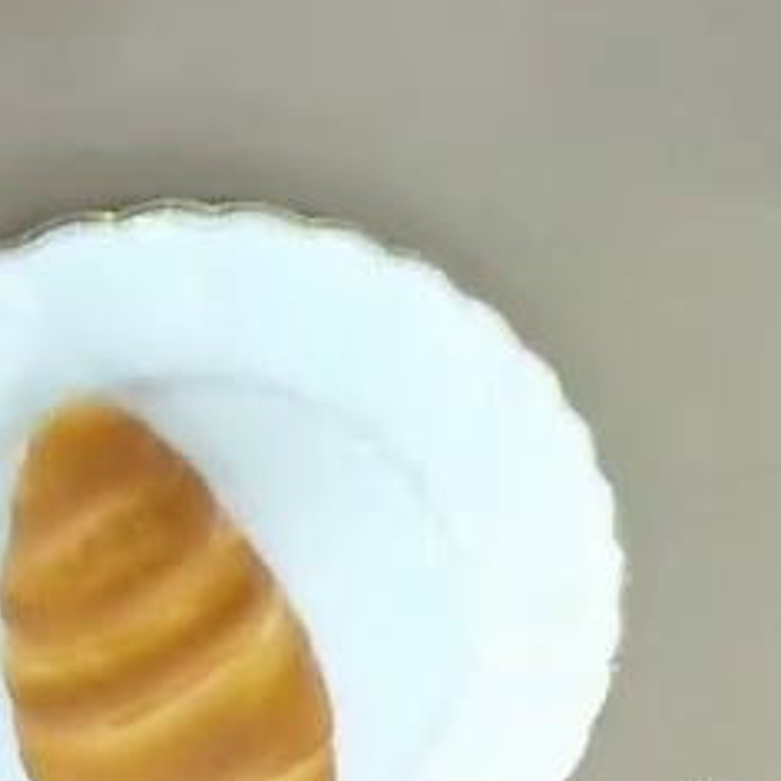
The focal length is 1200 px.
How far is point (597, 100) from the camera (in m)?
0.259
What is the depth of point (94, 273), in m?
0.239
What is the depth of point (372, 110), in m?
0.250
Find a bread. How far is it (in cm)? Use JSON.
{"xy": [163, 680], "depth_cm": 24.4}
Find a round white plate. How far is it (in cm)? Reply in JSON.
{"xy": [402, 455], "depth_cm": 27.3}
